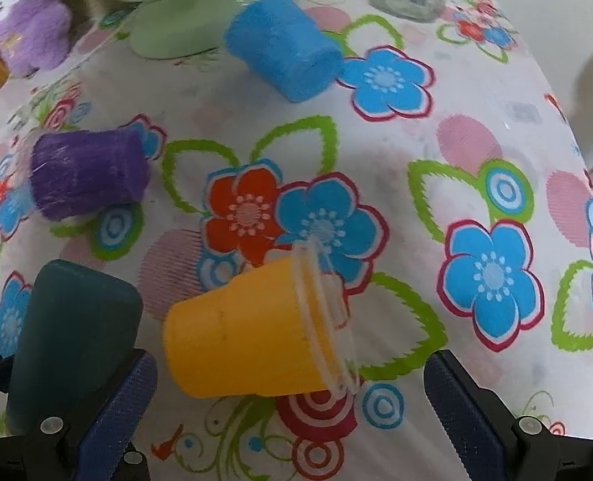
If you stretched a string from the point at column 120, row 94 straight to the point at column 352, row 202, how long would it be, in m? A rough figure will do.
0.25 m
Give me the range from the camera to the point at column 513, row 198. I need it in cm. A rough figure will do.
21 cm
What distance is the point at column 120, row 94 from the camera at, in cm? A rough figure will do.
28 cm
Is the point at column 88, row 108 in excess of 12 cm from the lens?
yes
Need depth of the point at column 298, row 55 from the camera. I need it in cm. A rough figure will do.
21 cm
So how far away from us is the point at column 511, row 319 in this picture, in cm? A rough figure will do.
18 cm
